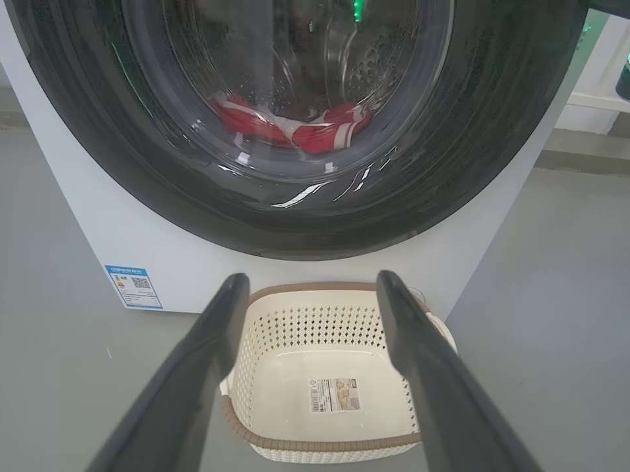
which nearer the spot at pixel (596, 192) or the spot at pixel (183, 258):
The spot at pixel (183, 258).
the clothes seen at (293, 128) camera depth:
18 inches.
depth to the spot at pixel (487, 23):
10 inches.
